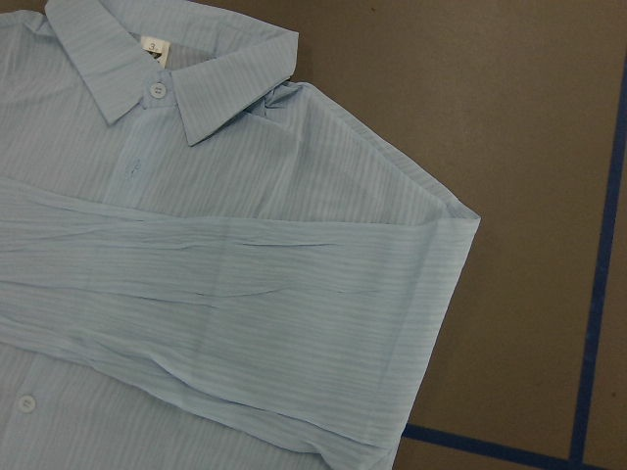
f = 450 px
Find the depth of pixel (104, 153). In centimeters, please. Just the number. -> 36
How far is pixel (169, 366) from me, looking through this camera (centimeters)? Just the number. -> 33
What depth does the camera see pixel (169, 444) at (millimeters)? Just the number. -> 320
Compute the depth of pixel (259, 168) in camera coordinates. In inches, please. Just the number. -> 14
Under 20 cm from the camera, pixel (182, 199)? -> no
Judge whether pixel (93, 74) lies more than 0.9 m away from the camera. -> no
